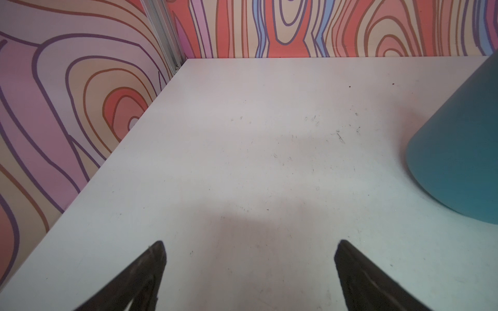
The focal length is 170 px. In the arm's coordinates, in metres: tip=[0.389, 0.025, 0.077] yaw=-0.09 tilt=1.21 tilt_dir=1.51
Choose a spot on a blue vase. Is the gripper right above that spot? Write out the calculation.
Blue vase: at (452, 149)
Where the gripper would land: (255, 275)
Gap right in the image ≈ 0.163 m
Gap up in the image ≈ 0.069 m
Image right, in the arm's axes = (cos(yaw), sin(yaw)) = (cos(-0.09), sin(-0.09)) = (0.996, -0.090)
Image up, in the arm's axes = (-sin(yaw), cos(yaw)) = (0.090, 0.996)
Move = gap right * image right + gap up * image up = 0.163 * (0.996, -0.090) + 0.069 * (0.090, 0.996) = (0.169, 0.054) m
Target = tip + move = (0.389, 0.025) + (0.169, 0.054) = (0.558, 0.079) m
Length of the move = sqrt(0.169^2 + 0.054^2) = 0.177 m
Lined up (within 0.02 m)? 0.177 >= 0.02, so no
